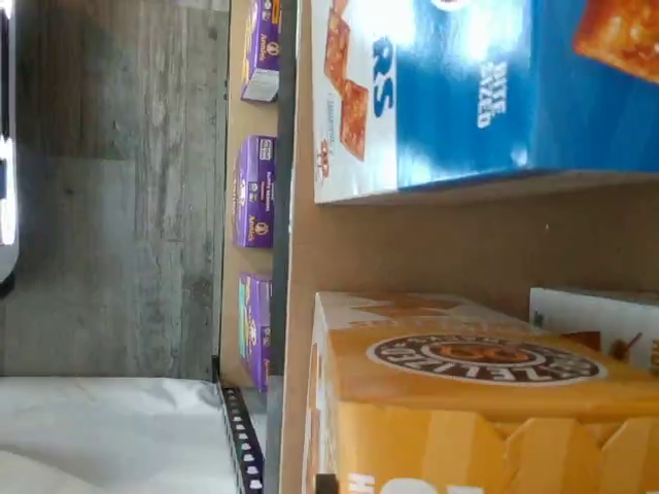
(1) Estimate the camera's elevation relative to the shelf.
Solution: ~32.0 cm
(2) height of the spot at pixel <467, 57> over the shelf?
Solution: ~18.3 cm
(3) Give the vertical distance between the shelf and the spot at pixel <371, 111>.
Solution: ~11.0 cm
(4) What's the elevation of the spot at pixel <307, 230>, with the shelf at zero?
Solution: ~0.0 cm
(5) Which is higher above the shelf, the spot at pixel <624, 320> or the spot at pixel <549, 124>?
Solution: the spot at pixel <549, 124>
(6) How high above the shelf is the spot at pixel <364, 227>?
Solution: ~0.0 cm
